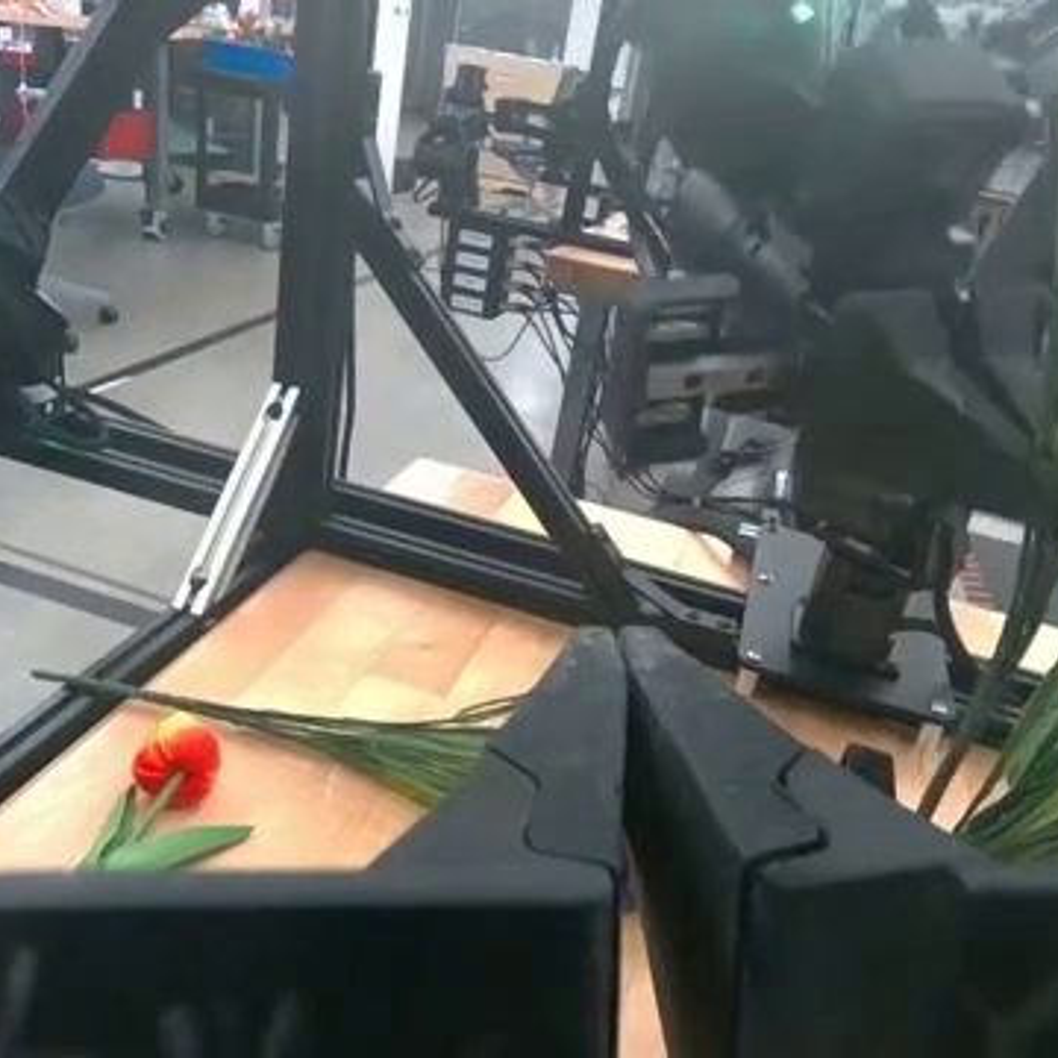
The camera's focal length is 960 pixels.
The physical width of the orange tulip at (183,747) comes out to 3.4 cm.
Relative to the camera, the orange tulip at (183,747) sits at a depth of 40.6 cm.
